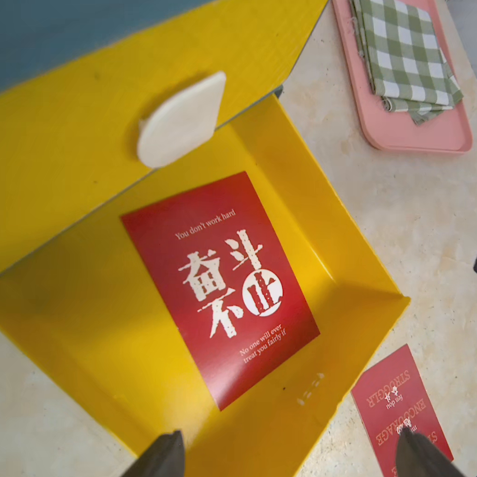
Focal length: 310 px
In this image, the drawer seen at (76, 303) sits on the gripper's left.
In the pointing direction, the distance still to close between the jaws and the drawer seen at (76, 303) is 9.8 centimeters.
